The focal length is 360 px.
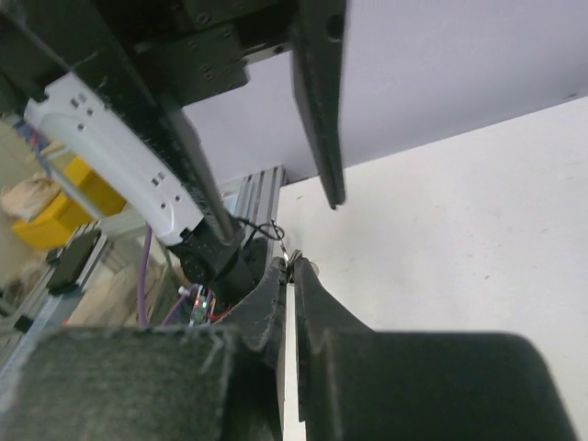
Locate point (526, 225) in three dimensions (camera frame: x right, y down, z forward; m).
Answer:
(0.275, 0.003, 0.421)

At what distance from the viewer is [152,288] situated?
91.5 centimetres

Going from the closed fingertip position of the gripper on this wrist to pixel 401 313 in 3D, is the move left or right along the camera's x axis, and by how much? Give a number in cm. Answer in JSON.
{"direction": "right", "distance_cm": 12.0}

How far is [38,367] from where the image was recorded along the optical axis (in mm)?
32

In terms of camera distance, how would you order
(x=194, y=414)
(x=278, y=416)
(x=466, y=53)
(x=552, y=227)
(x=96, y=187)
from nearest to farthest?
(x=194, y=414)
(x=278, y=416)
(x=552, y=227)
(x=466, y=53)
(x=96, y=187)

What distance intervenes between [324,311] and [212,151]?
68.5cm

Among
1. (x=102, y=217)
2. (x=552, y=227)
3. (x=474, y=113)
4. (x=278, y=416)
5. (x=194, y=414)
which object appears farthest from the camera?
(x=102, y=217)

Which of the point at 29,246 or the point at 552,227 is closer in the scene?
the point at 552,227

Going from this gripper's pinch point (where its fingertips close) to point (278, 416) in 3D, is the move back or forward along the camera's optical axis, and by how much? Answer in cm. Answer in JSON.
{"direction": "back", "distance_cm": 7.8}

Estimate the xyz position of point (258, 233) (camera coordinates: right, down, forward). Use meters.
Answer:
(-0.062, 0.018, 0.606)

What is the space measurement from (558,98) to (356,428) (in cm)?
79.8

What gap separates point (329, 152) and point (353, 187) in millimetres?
453

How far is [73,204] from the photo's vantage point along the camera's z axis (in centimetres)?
231.1

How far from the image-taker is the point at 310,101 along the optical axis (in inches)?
5.58

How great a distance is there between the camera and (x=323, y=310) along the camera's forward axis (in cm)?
9.0

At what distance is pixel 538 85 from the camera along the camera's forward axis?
61.7 cm

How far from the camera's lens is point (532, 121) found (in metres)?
0.549

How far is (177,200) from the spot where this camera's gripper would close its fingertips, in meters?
0.287

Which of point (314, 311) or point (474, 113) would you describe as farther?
point (474, 113)

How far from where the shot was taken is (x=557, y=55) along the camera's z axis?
0.583 metres

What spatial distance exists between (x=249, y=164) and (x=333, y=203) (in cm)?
60.1

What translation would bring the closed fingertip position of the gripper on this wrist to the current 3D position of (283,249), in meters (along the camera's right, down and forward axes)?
(-0.017, 0.023, 0.398)

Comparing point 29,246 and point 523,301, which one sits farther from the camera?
point 29,246

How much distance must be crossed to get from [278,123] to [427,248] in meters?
0.377

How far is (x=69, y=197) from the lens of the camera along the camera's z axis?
7.529 ft

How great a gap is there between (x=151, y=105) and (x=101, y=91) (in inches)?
0.64

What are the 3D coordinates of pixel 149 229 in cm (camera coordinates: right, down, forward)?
(-17.6, 0.7, 42.8)
